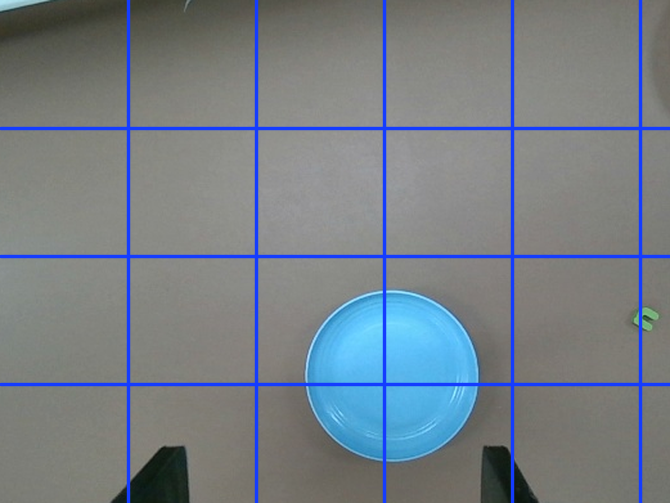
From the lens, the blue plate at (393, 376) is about 578 mm away.
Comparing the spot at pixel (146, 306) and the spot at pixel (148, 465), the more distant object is the spot at pixel (146, 306).
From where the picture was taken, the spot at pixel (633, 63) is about 555 mm away.
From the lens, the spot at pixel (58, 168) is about 623 mm away.
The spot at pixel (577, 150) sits 562 mm from the camera.
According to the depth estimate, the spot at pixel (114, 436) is 618 mm from the camera.
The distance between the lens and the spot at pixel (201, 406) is 607 mm.
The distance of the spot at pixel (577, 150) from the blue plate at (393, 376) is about 339 mm.
